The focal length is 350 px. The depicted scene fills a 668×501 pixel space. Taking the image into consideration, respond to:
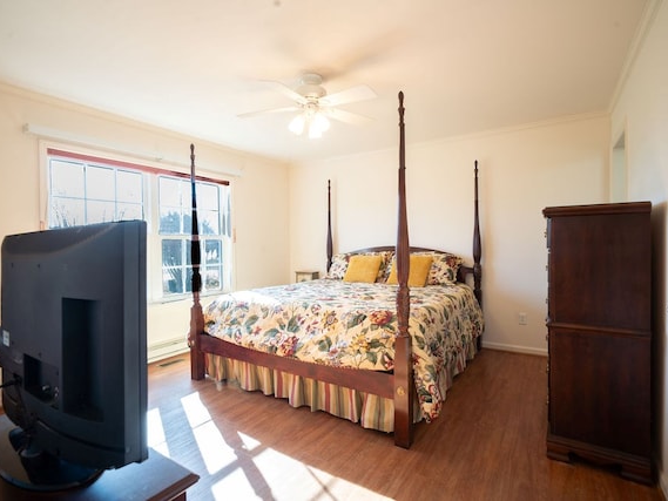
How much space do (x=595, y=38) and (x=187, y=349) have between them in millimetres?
4259

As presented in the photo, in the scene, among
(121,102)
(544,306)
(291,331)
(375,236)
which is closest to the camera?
(291,331)

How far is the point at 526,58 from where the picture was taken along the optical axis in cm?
231

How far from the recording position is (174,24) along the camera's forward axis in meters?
1.93

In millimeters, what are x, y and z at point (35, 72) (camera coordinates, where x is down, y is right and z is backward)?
(-1233, -2060, -2429)

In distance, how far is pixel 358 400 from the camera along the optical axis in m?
2.25

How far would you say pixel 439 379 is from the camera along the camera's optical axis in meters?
2.26

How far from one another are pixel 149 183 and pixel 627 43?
156 inches

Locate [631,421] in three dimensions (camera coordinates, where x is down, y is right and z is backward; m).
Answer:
(0.83, 1.44, -1.73)

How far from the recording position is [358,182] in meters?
4.69

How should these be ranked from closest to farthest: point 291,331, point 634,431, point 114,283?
point 114,283
point 634,431
point 291,331

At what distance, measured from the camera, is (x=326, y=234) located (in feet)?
16.3

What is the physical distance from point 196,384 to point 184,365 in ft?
1.80

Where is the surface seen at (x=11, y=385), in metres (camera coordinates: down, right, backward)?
(0.28, -0.68, -0.74)

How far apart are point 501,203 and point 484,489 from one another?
2.84 metres

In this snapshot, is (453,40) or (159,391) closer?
(453,40)

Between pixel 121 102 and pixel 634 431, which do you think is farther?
pixel 121 102

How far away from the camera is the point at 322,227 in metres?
5.05

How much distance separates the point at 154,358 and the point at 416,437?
2.66 metres

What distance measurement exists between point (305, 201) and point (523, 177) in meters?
2.81

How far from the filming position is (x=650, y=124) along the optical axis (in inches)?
74.9

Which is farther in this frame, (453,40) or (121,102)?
(121,102)

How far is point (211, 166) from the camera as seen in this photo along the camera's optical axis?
4.05 metres
